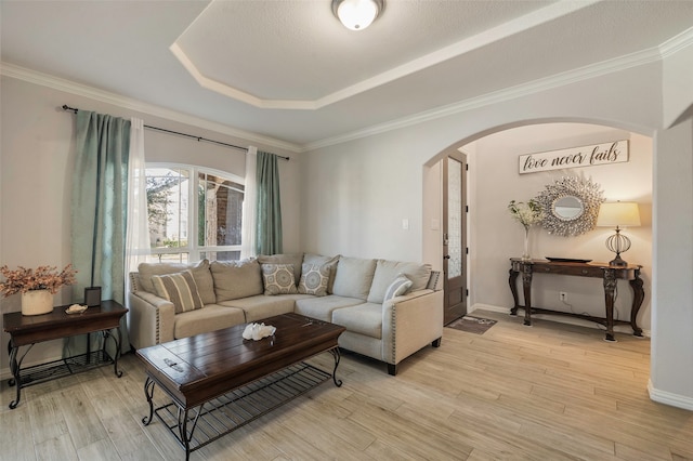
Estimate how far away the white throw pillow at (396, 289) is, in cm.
298.8
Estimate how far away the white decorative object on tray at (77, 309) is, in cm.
251.2
